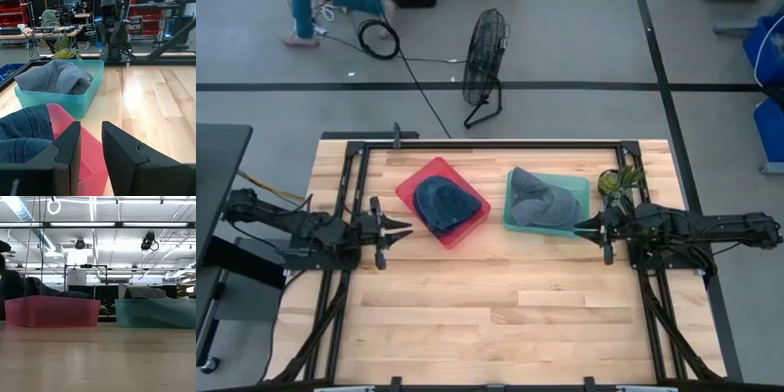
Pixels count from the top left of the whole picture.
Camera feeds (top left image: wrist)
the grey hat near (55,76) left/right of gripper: left
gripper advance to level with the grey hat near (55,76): 35.8 centimeters
